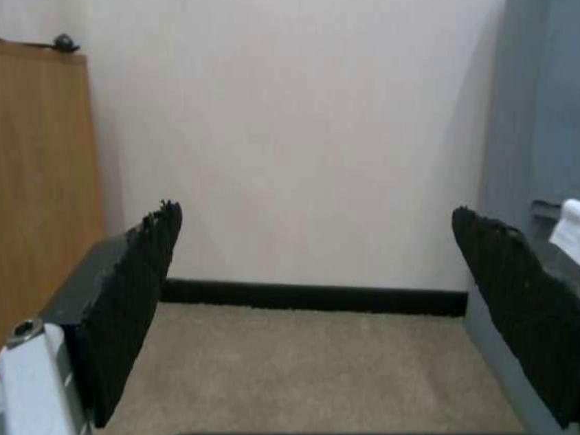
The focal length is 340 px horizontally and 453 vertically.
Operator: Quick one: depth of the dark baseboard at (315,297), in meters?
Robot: 0.802 m
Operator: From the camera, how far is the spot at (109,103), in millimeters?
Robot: 742 mm
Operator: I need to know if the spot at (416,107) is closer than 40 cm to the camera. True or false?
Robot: False
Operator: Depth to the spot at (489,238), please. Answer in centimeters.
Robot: 10.6 cm
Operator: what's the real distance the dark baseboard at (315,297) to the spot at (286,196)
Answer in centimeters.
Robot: 19.8 cm
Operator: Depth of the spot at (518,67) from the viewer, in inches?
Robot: 23.3 in
